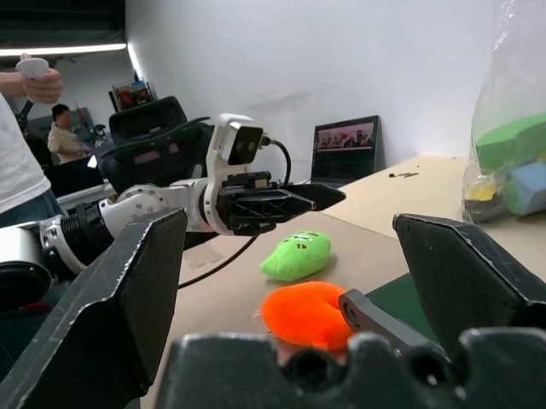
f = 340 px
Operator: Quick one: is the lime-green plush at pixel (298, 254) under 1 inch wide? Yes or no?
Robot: No.
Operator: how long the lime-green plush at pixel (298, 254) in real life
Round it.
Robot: Approx. 4 inches.
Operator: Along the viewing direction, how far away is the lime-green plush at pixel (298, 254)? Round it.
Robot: Approx. 18 inches.
